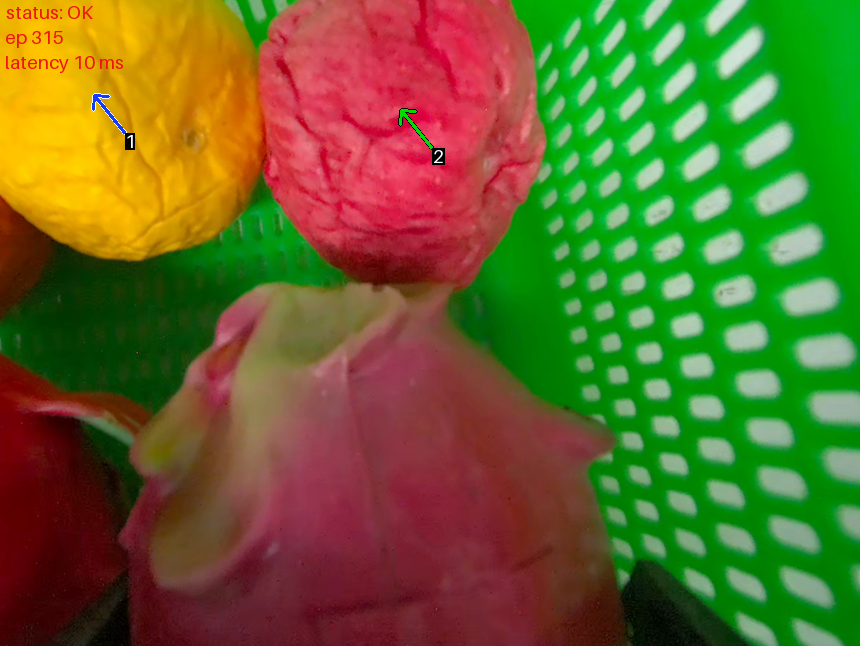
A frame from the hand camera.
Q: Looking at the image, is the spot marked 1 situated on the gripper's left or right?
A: left
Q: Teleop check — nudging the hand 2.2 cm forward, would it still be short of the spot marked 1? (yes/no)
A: Yes.
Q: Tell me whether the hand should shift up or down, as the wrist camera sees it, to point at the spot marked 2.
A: up
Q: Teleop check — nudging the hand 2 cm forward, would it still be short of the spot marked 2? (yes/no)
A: Yes.
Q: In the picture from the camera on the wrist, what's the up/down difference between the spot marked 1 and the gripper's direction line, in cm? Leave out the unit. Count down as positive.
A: -8.1
